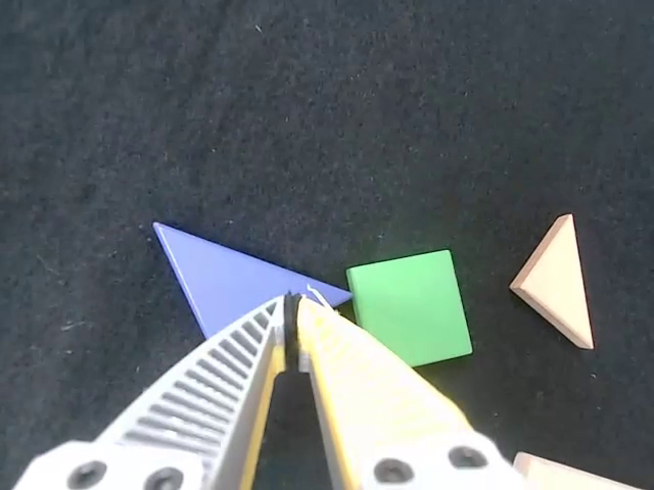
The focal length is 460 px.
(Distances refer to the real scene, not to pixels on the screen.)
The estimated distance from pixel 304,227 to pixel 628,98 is 143mm.
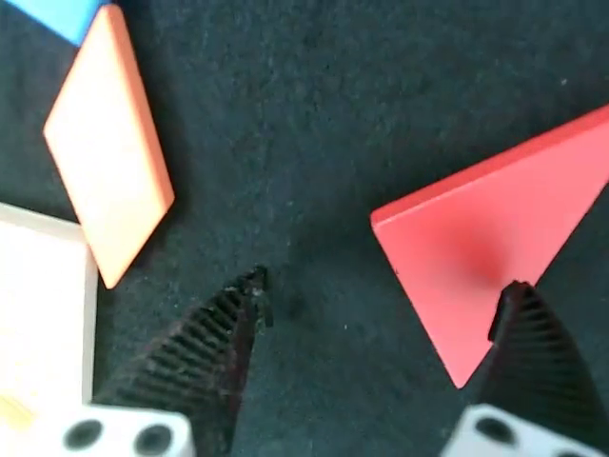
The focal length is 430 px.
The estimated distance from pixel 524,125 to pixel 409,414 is 112mm.
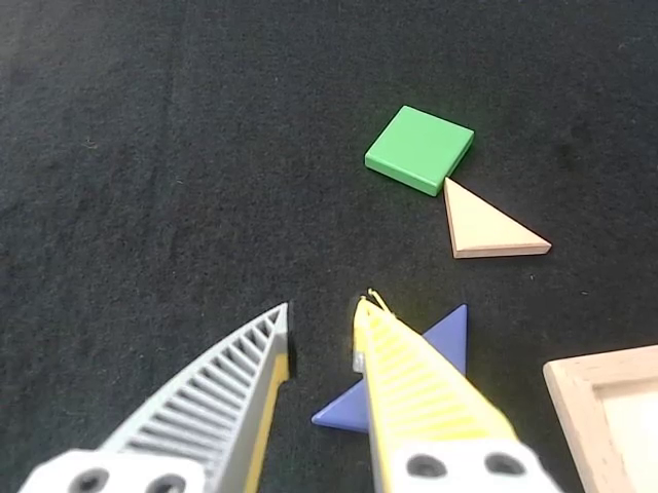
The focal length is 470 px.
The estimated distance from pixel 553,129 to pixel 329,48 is 120mm.
